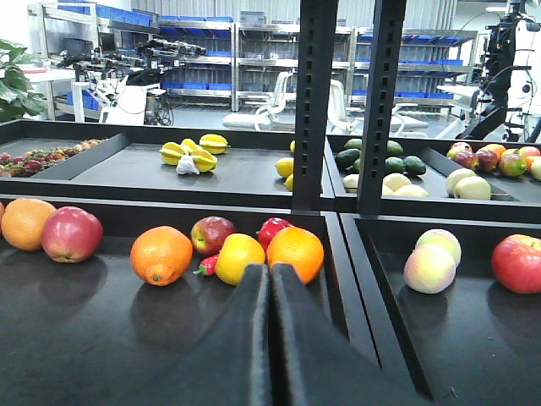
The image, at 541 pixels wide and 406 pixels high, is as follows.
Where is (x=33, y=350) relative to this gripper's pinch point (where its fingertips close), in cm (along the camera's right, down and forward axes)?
(-29.1, 16.6, 39.7)

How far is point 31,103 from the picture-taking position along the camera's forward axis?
7.721 feet

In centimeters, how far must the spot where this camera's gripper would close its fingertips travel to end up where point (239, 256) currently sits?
52.6

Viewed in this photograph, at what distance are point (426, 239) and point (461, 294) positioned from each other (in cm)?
10.5

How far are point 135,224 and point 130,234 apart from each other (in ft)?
0.082

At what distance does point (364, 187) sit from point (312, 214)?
0.370 ft

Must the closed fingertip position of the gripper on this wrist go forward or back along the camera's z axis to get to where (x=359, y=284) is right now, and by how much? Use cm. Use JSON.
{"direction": "forward", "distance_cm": 44.5}

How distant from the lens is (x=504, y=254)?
0.679 meters

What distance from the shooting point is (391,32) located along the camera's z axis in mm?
716

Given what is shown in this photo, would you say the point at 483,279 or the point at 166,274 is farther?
the point at 483,279

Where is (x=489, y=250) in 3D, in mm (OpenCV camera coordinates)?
(404, 113, 786)

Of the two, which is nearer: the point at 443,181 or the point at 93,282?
the point at 93,282

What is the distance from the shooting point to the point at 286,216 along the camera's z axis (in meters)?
0.800

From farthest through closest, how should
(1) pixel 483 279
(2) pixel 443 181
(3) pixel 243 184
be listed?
(2) pixel 443 181 → (3) pixel 243 184 → (1) pixel 483 279

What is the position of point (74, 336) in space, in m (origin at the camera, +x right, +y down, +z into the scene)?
(-0.254, 0.189, 0.547)

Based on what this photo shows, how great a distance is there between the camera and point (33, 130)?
1601 millimetres

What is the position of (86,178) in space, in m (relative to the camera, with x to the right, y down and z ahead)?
(-0.513, -0.031, 1.172)

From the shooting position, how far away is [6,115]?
2.233 metres

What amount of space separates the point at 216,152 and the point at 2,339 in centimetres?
100.2

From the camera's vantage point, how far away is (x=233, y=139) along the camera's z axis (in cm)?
156.3

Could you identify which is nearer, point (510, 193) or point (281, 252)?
point (281, 252)

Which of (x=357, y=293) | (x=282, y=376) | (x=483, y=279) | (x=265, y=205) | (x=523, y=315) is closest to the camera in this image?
(x=282, y=376)

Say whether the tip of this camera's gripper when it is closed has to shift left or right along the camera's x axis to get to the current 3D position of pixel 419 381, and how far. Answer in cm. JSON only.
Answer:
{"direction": "right", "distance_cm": 15.7}

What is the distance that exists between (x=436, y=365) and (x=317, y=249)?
0.227 m

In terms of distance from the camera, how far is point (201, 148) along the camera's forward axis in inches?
55.26

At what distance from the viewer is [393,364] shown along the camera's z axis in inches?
16.83

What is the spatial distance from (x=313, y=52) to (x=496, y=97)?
6.373 feet
